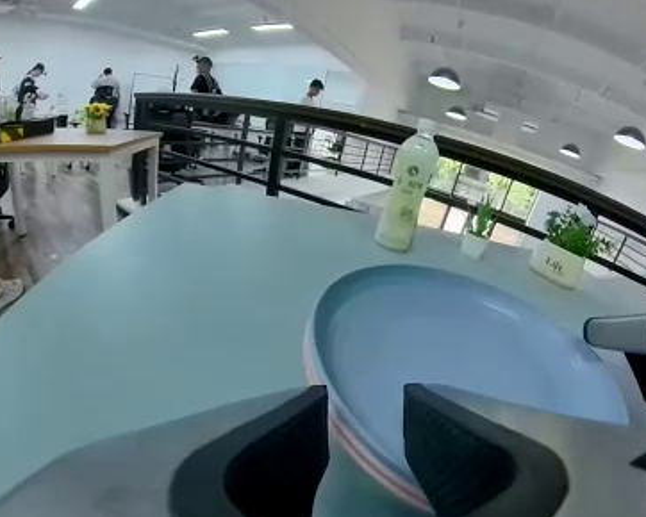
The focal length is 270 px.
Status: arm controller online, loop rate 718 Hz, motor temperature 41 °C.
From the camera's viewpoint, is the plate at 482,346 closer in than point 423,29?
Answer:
yep
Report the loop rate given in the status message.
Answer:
The loop rate is 718 Hz.
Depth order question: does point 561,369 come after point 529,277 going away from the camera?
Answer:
nope
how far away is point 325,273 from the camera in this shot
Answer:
Its depth is about 33.6 cm.
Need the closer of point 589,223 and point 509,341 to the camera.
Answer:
Point 509,341 is in front.
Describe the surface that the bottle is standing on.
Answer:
The bottle is standing on a smooth, pale blue-green tabletop.
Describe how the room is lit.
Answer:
The room is brightly lit, with ceiling lights and daylight coming in through windows.
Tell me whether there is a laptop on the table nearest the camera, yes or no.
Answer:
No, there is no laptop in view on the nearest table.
